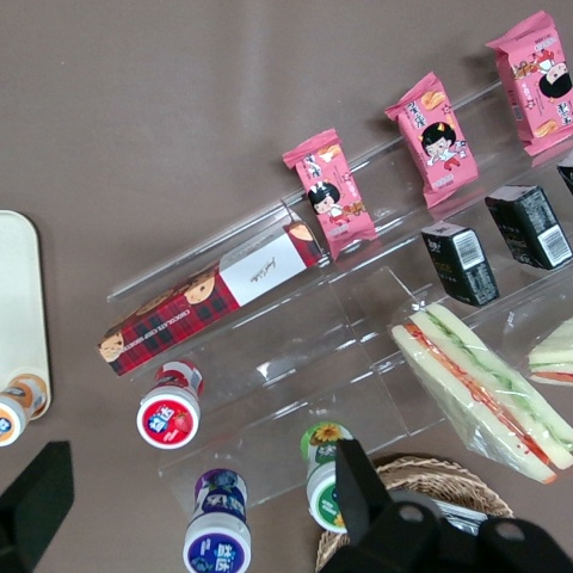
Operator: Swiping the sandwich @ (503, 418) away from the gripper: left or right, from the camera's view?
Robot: right
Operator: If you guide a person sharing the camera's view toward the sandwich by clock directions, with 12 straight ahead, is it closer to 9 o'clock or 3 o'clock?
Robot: 3 o'clock
